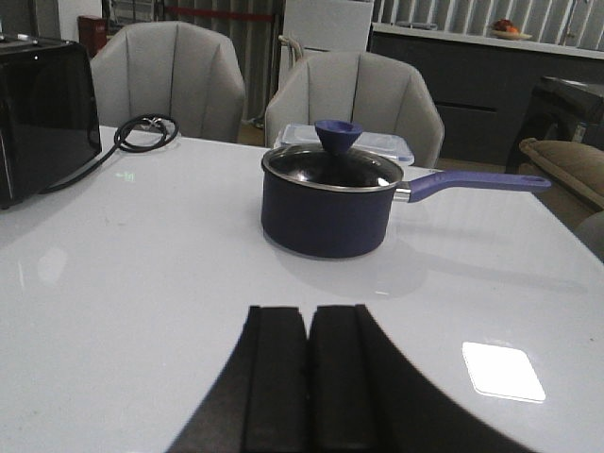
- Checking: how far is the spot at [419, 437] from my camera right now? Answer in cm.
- 6.9 centimetres
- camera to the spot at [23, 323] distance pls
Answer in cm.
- 39.2 centimetres
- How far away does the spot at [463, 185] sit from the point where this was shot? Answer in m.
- 0.565 metres
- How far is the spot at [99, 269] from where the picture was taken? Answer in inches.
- 18.8 inches
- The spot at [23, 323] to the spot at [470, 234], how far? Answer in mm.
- 544 millimetres
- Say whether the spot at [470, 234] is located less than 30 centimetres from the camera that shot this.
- No
